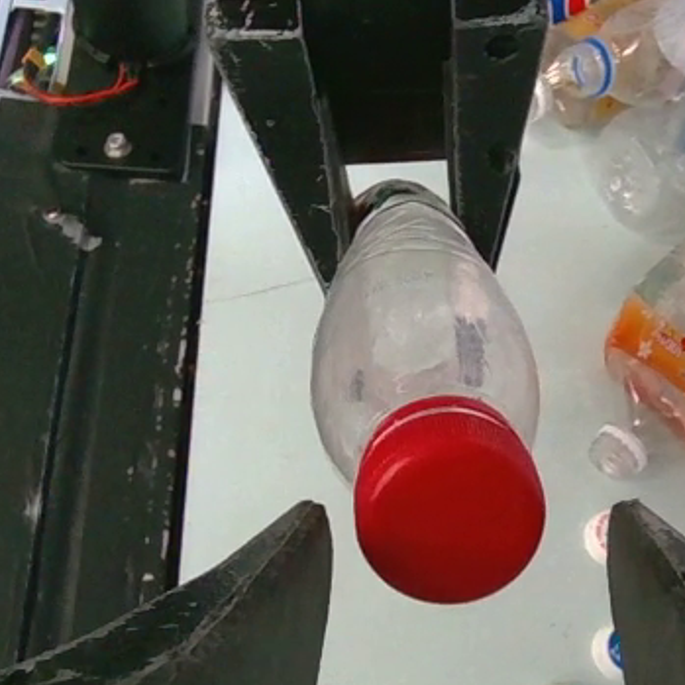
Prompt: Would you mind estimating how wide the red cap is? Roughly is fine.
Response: roughly 30 mm

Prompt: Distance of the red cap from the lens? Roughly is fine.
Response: roughly 134 mm

